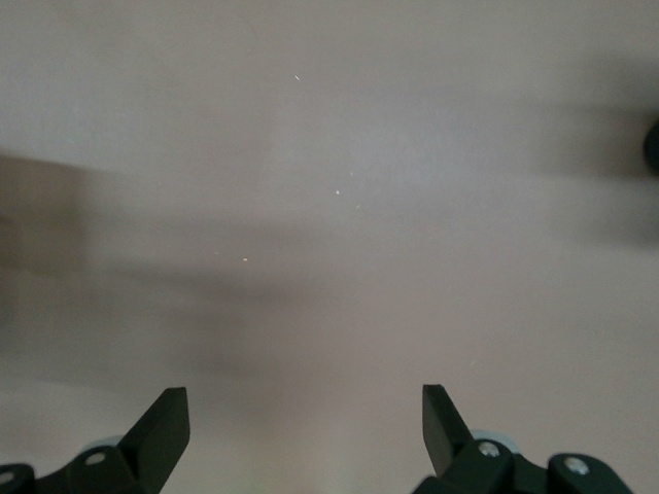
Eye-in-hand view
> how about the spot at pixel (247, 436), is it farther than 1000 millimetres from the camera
no
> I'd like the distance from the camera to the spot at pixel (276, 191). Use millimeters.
around 588 millimetres
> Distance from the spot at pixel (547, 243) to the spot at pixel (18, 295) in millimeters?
around 818 millimetres
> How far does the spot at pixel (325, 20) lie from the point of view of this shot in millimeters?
around 548 millimetres
